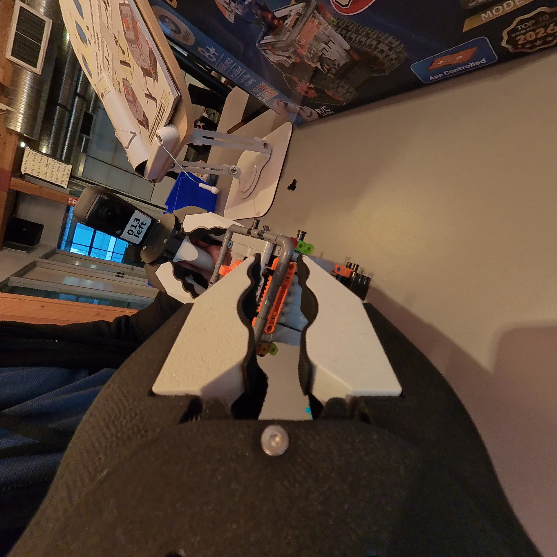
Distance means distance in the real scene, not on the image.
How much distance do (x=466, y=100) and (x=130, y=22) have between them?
314mm

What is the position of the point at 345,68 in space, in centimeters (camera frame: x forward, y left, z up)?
(21.7, -6.2, 19.5)

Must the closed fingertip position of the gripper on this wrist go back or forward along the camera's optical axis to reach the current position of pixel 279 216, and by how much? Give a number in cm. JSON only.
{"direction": "forward", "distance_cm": 21.1}

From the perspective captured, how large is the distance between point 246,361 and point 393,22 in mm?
236

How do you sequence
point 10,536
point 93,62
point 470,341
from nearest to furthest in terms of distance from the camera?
point 470,341
point 10,536
point 93,62

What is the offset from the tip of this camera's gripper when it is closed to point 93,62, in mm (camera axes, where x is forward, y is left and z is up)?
(217, 293, 326)

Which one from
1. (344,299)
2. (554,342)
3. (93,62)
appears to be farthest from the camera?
(93,62)

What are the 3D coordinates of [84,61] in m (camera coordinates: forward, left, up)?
(0.398, 0.330, 0.369)

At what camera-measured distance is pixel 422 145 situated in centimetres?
19.9

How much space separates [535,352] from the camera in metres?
0.12

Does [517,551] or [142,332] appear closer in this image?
[517,551]

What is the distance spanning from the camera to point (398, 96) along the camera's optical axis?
0.755ft

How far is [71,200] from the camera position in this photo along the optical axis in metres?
4.12

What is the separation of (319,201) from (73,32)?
0.48m

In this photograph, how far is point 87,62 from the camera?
0.39 metres

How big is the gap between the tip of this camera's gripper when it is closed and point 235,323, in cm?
7.7

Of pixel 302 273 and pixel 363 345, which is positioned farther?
pixel 302 273

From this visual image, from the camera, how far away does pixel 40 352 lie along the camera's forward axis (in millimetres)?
336

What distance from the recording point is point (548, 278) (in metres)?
0.12

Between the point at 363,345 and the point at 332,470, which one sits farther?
the point at 363,345

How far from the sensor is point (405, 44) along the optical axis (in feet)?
0.57

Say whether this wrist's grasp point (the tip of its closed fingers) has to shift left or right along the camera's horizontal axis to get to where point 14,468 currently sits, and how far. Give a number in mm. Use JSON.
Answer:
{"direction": "left", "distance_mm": 265}

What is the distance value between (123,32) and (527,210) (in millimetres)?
398

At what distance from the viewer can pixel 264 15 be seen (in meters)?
0.19

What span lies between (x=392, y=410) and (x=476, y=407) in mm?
124

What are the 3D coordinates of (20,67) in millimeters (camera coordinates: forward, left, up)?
(3158, 3491, 2852)

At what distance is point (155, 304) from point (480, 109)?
0.49m
